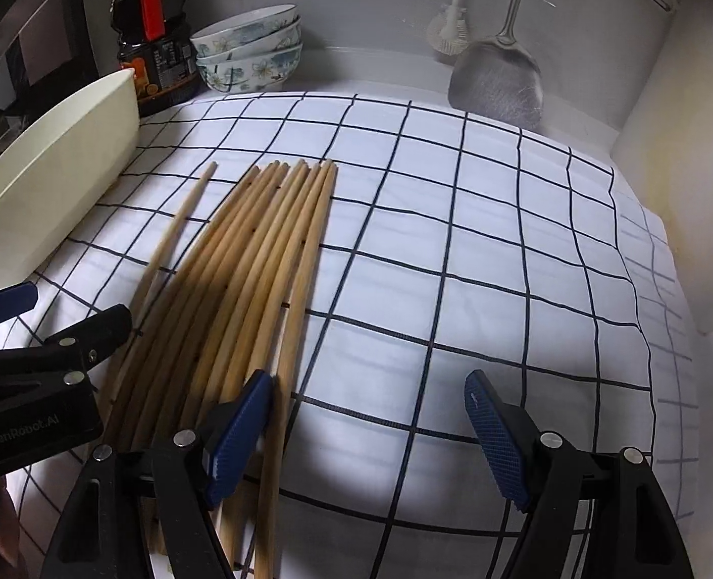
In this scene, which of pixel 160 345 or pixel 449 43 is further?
pixel 449 43

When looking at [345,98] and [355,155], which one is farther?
[345,98]

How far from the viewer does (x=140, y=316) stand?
13.5 cm

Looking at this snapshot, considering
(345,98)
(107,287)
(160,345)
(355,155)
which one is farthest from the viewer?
(345,98)

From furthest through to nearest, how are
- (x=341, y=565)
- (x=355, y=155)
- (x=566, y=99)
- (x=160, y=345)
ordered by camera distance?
(x=566, y=99) > (x=355, y=155) > (x=160, y=345) > (x=341, y=565)

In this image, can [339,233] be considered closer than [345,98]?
Yes

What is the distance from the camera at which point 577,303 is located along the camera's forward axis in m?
0.145

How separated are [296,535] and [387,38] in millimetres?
430

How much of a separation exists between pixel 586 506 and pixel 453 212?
7.10 inches

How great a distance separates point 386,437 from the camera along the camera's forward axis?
0.366 feet

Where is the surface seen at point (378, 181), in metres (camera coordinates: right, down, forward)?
(0.014, -0.070, 0.194)

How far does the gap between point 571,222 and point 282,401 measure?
0.221 meters

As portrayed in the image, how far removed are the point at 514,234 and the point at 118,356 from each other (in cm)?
23.3

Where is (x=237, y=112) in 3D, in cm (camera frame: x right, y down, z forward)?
(-11.0, -16.2, 23.6)

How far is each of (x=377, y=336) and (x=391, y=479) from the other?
6.1 centimetres

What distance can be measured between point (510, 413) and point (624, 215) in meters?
0.230

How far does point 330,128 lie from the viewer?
0.719ft

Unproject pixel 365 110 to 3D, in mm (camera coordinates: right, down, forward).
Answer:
(6, -145, 223)

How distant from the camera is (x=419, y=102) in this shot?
223 millimetres

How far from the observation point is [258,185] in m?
0.186

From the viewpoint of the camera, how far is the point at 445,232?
0.171 m

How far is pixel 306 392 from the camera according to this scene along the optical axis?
0.120m

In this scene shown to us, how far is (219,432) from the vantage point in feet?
0.248
